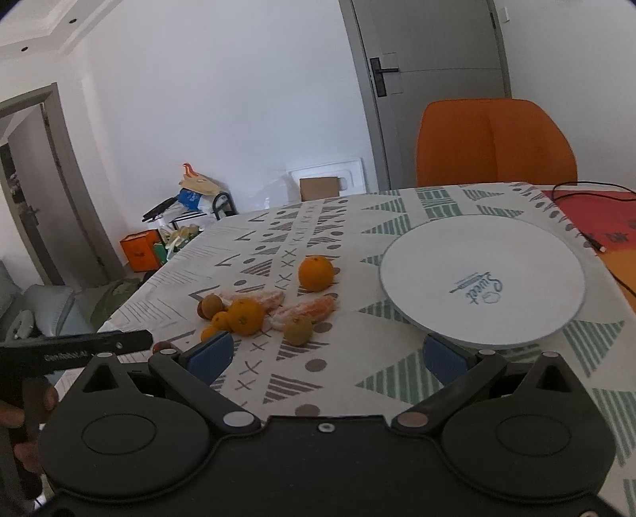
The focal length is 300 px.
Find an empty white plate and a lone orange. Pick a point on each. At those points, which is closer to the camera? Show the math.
Empty white plate: at (482, 278), depth ≈ 28.4 cm
Lone orange: at (315, 273), depth ≈ 33.2 cm
Depths: 28.4 < 33.2
Closer to the camera: empty white plate
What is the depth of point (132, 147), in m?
1.888
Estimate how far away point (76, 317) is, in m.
1.270
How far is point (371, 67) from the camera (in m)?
1.388
